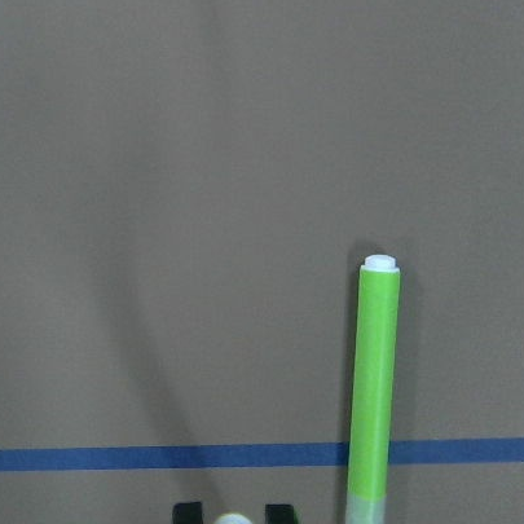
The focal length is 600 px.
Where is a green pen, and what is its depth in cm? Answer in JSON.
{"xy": [378, 272], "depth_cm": 24.2}
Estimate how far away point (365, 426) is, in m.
0.24
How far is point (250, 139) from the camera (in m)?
0.26
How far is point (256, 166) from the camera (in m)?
0.26
